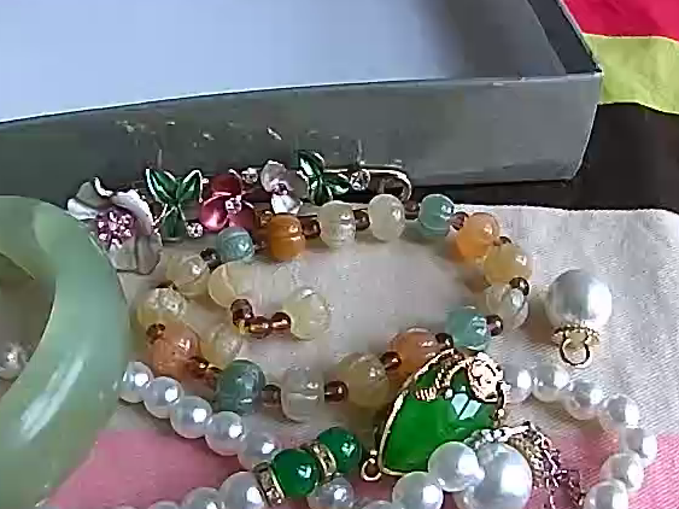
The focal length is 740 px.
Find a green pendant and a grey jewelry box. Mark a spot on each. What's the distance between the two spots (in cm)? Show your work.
Green pendant: pixel (452, 398), depth: about 12.5 cm
Grey jewelry box: pixel (211, 17), depth: about 22.2 cm
Difference across the image: about 12.8 cm
Depth difference = 22.2 - 12.5 = 9.7 cm
Distance = sqrt(difference across the image^2 + depth difference^2) = sqrt(12.8^2 + 9.7^2) = 16.1 cm
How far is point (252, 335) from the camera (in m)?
0.143
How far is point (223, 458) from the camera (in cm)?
13.1
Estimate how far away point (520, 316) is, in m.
0.145
